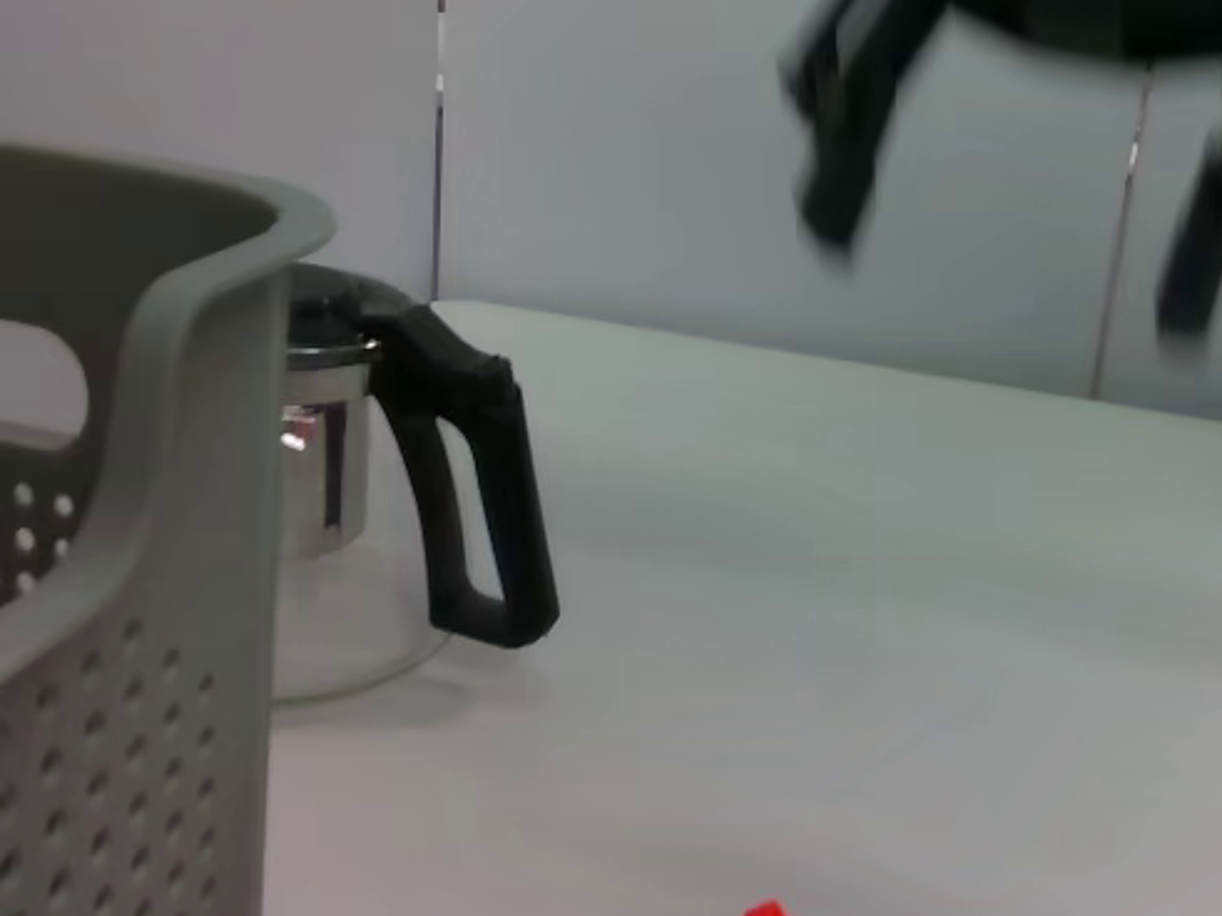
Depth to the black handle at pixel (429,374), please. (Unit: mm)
452 mm.

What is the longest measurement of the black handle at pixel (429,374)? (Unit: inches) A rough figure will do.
I'd say 4 in.

